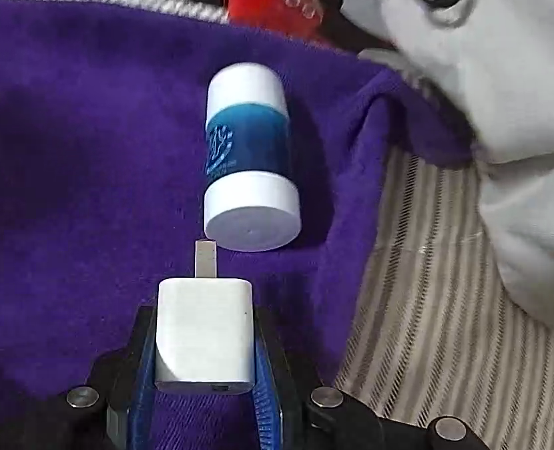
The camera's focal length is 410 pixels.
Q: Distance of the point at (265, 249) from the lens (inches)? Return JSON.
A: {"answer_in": 6.4}
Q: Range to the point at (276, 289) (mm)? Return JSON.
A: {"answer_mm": 159}
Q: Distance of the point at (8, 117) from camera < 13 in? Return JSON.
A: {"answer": true}
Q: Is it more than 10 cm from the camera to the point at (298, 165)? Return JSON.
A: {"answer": true}
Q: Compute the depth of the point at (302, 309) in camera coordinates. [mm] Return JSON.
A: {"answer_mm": 156}
